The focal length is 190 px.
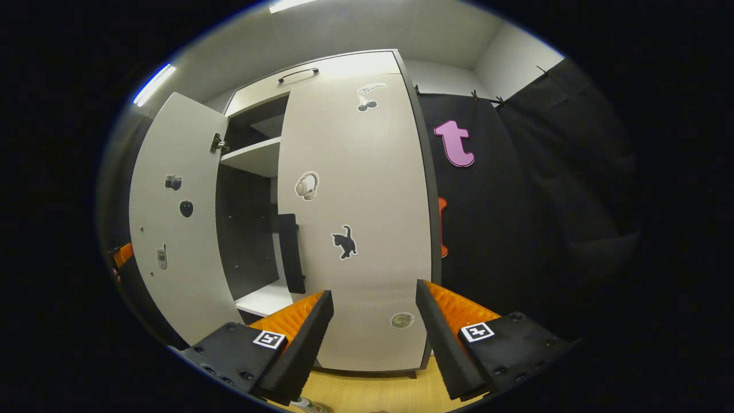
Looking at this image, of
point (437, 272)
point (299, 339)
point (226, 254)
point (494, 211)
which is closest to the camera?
point (299, 339)

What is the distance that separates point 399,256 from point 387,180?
135mm

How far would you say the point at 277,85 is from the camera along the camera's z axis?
0.335 metres

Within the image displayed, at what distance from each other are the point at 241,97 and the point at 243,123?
0.327 feet

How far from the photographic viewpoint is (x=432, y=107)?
0.729m

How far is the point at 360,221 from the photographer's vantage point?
28.1cm

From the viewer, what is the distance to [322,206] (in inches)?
11.35

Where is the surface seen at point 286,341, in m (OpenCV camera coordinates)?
(-0.041, 0.075, 0.063)

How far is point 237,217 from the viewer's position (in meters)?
0.433

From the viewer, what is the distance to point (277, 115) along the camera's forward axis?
420 millimetres

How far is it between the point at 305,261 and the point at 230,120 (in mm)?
504

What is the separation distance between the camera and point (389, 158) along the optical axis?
27.9cm

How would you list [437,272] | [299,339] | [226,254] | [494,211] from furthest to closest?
[494,211] > [226,254] > [437,272] > [299,339]

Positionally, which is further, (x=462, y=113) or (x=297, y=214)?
(x=462, y=113)

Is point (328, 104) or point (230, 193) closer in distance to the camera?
point (328, 104)

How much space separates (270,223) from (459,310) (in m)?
0.679

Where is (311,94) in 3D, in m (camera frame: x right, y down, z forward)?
(-0.123, -0.286, 0.306)

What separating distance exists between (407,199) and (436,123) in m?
0.676

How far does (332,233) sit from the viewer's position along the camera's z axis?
28.5 centimetres

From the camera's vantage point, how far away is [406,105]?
0.279 metres

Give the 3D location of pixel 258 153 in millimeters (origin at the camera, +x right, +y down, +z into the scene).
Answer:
(-267, -160, 370)

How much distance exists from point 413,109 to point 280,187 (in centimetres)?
28.9

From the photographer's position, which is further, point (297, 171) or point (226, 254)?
point (226, 254)
